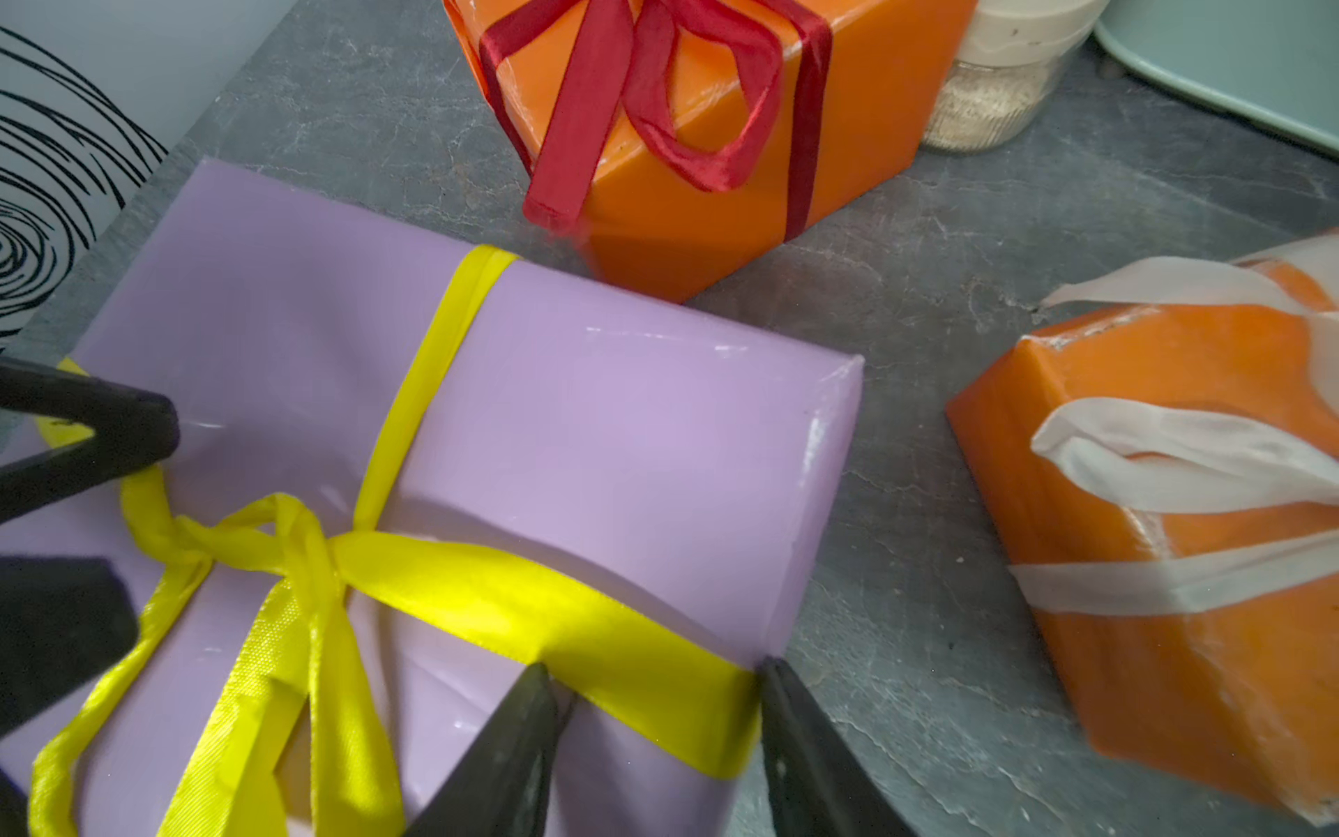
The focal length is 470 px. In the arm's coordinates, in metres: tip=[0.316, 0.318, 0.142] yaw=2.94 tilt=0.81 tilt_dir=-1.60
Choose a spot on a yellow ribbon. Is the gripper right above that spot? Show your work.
Yellow ribbon: pixel (476, 591)
Spot straight below the gripper: (658, 683)
Error right in the image ~ -0.037 m
Error up in the image ~ 0.016 m
Image right, in the arm's axes = (cos(yaw), sin(yaw)) = (cos(2.94), sin(2.94)) = (-0.980, 0.200)
Image up, in the arm's axes = (-sin(yaw), cos(yaw)) = (-0.200, -0.980)
Move = error right * image right + error up * image up = -0.037 * (-0.980, 0.200) + 0.016 * (-0.200, -0.980) = (0.033, -0.023) m
Goal = tip + move = (0.316, 0.318) + (0.033, -0.023) = (0.349, 0.295) m
Length of the move = sqrt(0.033**2 + (-0.023)**2) = 0.040 m
Lined up (within 0.02 m)? 0.040 >= 0.02, so no
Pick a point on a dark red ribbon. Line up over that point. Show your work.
Dark red ribbon: pixel (621, 59)
Spot straight below the gripper: (658, 683)
Error right in the image ~ -0.016 m
Error up in the image ~ 0.178 m
Image right, in the arm's axes = (cos(yaw), sin(yaw)) = (cos(2.94), sin(2.94)) = (-0.980, 0.200)
Image up, in the arm's axes = (-sin(yaw), cos(yaw)) = (-0.200, -0.980)
Move = error right * image right + error up * image up = -0.016 * (-0.980, 0.200) + 0.178 * (-0.200, -0.980) = (-0.020, -0.178) m
Goal = tip + move = (0.316, 0.318) + (-0.020, -0.178) = (0.296, 0.140) m
Length of the move = sqrt((-0.020)**2 + (-0.178)**2) = 0.179 m
Lined up to begin with (within 0.02 m)? 0.179 >= 0.02, so no
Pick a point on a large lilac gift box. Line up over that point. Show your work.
Large lilac gift box: pixel (634, 440)
Spot straight below the gripper: (658, 683)
Error right in the image ~ -0.006 m
Error up in the image ~ 0.048 m
Image right, in the arm's axes = (cos(yaw), sin(yaw)) = (cos(2.94), sin(2.94)) = (-0.980, 0.200)
Image up, in the arm's axes = (-sin(yaw), cos(yaw)) = (-0.200, -0.980)
Move = error right * image right + error up * image up = -0.006 * (-0.980, 0.200) + 0.048 * (-0.200, -0.980) = (-0.004, -0.048) m
Goal = tip + move = (0.316, 0.318) + (-0.004, -0.048) = (0.312, 0.270) m
Length of the move = sqrt((-0.004)**2 + (-0.048)**2) = 0.048 m
Lined up to begin with (within 0.02 m)? 0.048 >= 0.02, so no
